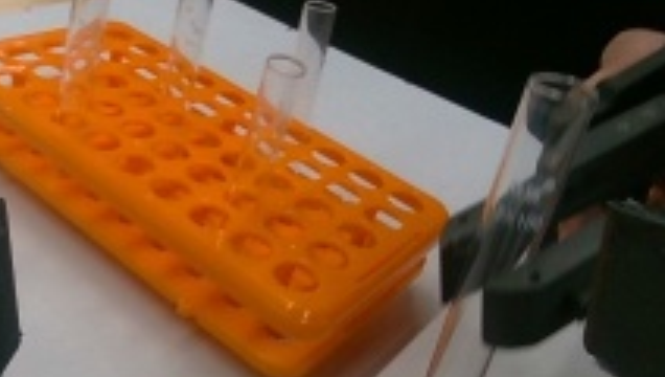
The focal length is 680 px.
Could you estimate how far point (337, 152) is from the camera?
13.76 inches

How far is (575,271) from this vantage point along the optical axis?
17.0cm

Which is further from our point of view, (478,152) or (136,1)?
(136,1)

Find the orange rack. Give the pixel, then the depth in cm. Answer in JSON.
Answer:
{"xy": [196, 205], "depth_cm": 27.8}

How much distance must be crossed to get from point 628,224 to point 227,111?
282mm

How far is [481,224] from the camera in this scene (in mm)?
180

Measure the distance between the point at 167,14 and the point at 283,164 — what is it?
0.307 meters

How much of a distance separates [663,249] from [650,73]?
0.508 feet

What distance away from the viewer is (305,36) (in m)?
0.328

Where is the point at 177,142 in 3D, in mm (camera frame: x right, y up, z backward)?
(-73, 21, -315)

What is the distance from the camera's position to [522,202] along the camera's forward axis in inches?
6.70

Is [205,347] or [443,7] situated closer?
[205,347]

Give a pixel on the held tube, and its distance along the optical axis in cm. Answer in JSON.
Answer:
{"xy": [512, 237], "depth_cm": 17.5}

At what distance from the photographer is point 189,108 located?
35.1 cm

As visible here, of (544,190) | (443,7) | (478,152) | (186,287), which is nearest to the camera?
(544,190)

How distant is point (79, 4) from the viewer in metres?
0.268

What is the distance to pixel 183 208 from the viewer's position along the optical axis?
0.891 feet

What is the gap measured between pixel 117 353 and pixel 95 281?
0.043 m

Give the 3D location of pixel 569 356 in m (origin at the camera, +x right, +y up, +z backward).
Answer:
(0.113, -0.082, -0.345)
